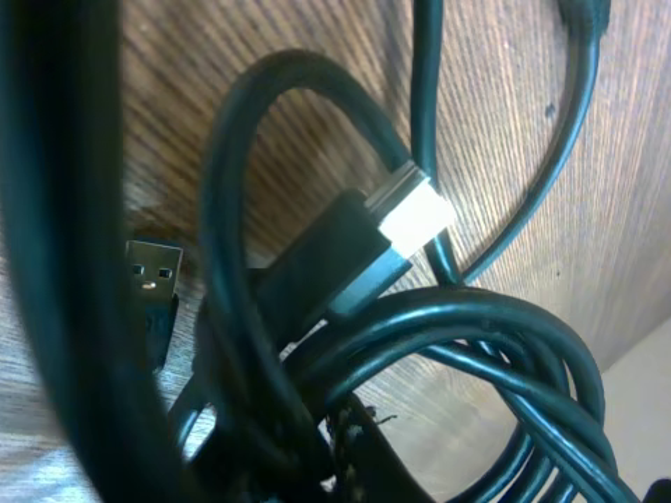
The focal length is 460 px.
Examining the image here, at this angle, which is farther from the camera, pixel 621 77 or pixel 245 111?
pixel 621 77

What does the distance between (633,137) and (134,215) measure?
0.217 m

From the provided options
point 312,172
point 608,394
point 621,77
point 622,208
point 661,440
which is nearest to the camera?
point 312,172

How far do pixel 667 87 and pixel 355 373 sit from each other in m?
0.194

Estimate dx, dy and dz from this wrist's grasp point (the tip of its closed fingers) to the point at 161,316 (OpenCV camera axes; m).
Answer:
(-0.035, -0.018, 0.013)

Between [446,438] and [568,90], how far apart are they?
1.054ft

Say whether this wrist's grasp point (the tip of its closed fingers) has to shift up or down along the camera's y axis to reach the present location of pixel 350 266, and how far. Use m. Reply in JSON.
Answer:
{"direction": "up", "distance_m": 0.031}

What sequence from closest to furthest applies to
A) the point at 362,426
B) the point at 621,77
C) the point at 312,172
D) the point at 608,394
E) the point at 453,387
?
the point at 362,426 < the point at 312,172 < the point at 621,77 < the point at 453,387 < the point at 608,394

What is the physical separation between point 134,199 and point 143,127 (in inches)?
0.61

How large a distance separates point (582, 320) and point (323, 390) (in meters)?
0.359

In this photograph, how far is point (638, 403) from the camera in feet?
2.190

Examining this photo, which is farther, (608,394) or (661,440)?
(608,394)

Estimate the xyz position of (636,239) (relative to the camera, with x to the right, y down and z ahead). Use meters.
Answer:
(0.203, -0.008, 0.319)

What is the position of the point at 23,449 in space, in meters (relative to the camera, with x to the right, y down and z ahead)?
(-0.087, 0.055, 0.119)

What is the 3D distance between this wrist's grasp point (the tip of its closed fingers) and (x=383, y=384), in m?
0.147

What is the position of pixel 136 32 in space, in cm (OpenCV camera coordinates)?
(-3.3, -3.7, 7.3)

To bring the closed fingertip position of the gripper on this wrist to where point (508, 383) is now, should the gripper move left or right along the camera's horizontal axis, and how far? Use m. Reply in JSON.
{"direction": "right", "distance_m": 0.050}

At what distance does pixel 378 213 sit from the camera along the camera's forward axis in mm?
93

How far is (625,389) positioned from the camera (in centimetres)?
68.0

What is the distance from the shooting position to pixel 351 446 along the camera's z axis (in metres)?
0.070

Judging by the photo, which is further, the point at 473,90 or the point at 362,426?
the point at 473,90

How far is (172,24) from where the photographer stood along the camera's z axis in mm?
76

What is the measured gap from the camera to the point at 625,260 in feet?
1.119

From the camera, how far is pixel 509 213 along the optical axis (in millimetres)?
191

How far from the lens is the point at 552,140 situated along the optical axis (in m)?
0.174

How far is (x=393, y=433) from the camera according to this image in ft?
0.989
